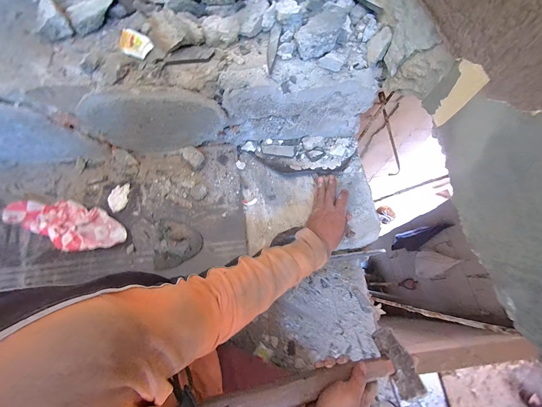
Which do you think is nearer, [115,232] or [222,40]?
[222,40]

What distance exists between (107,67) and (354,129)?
1.624 feet

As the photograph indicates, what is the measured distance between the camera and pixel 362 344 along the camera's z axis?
0.547m

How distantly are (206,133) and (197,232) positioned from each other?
8.41 inches

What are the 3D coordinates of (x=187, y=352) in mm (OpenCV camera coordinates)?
(-84, 150, 231)

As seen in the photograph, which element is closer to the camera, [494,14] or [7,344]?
[7,344]

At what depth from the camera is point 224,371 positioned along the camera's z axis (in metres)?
0.450

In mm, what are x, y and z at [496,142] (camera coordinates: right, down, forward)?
(228, -61, 232)

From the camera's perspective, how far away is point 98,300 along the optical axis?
152 mm

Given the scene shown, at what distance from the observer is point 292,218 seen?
1.611ft

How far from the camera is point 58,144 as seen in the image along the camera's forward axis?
0.472m

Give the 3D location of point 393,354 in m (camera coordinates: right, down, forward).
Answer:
(0.203, 0.250, 0.381)

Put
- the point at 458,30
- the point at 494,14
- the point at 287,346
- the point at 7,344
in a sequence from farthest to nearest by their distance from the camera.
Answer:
the point at 287,346 > the point at 458,30 > the point at 494,14 > the point at 7,344

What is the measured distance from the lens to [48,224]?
17.41 inches

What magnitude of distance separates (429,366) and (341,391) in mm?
1316

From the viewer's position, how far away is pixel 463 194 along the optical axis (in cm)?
27.5

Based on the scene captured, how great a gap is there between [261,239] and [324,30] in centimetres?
38.3

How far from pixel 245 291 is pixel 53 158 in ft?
1.671

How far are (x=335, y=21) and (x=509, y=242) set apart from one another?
0.392 metres

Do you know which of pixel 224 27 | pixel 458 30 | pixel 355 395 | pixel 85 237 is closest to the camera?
pixel 458 30

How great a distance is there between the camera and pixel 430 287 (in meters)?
2.016

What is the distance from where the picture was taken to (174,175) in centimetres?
51.2

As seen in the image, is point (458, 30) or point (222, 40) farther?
point (222, 40)
